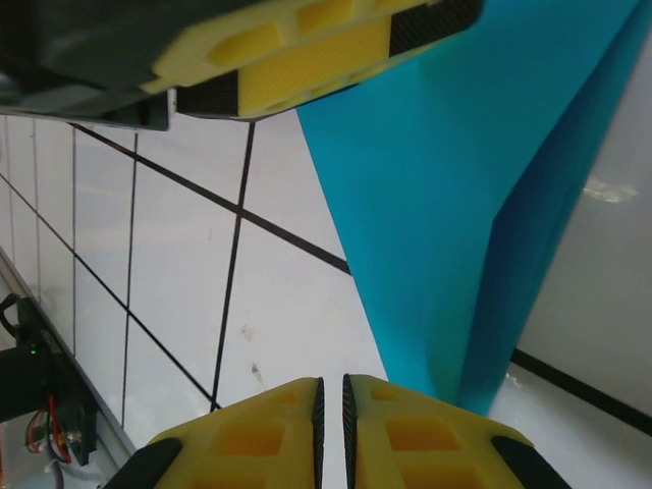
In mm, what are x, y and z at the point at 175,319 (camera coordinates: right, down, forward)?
(-81, 38, 216)

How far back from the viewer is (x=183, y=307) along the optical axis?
0.208 m

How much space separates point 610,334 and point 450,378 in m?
0.041

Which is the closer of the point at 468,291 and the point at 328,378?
the point at 468,291

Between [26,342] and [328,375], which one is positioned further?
[26,342]

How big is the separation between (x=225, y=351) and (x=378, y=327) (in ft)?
0.297

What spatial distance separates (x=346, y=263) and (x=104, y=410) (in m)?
0.282

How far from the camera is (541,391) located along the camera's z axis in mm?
97

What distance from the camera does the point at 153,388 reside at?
247mm

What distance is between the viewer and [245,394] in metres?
0.181

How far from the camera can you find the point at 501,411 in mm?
104

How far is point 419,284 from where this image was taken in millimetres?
115

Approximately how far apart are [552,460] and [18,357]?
42.2 centimetres

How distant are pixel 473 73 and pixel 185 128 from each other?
13.7cm

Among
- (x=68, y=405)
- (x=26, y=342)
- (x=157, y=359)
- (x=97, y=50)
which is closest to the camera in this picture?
(x=97, y=50)

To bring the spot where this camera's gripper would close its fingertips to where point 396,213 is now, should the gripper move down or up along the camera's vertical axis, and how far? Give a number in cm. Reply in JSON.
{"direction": "up", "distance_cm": 4.5}

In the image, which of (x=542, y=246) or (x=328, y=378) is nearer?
(x=542, y=246)

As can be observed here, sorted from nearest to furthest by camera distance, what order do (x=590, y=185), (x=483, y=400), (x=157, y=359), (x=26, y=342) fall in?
(x=590, y=185), (x=483, y=400), (x=157, y=359), (x=26, y=342)

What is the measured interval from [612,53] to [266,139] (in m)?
0.108

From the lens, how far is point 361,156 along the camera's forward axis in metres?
0.124

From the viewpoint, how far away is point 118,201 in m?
0.249

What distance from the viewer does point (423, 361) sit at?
0.384 feet

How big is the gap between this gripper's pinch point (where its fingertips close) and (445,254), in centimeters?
4.7

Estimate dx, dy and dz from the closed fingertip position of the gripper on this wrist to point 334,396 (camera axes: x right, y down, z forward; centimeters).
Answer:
(0.1, 1.9, 5.1)

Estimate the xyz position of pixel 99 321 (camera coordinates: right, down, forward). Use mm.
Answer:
(-168, 54, 296)

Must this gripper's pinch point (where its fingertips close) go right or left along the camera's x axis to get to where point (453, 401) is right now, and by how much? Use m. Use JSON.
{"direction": "right", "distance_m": 0.034}

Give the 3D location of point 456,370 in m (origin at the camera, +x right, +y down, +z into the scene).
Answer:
(0.036, 0.033, 0.110)
